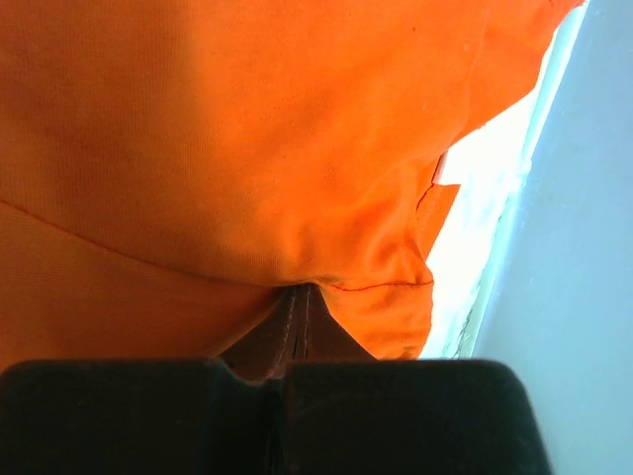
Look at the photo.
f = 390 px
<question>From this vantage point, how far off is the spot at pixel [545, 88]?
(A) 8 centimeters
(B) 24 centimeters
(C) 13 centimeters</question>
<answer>(B) 24 centimeters</answer>
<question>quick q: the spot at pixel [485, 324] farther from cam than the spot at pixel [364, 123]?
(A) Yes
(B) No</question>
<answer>(A) Yes</answer>
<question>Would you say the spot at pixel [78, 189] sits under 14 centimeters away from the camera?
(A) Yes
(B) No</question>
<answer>(A) Yes</answer>
